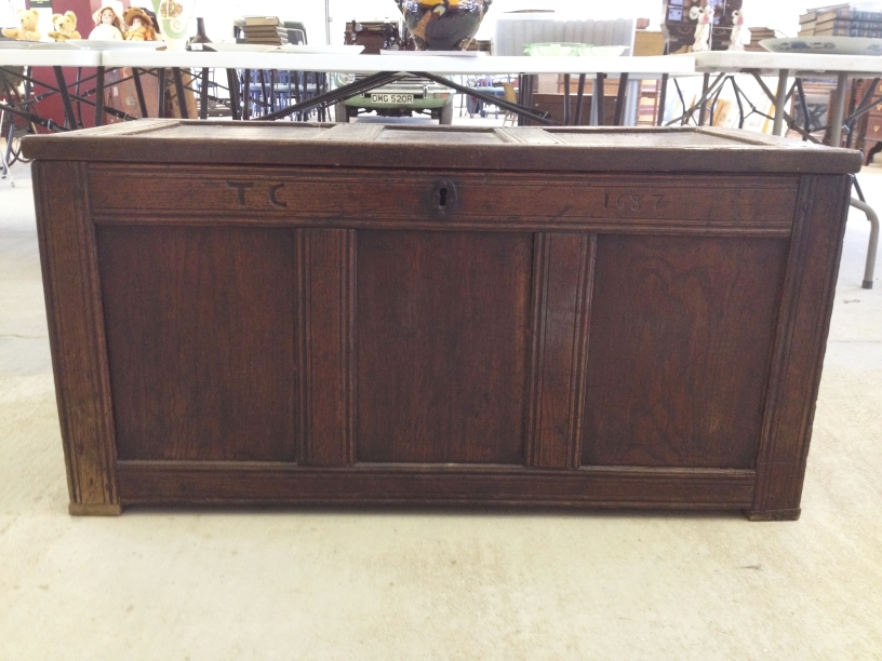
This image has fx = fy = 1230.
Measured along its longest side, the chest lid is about 1.27 metres.
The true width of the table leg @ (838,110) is 0.04 metres.
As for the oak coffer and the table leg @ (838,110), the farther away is the table leg.
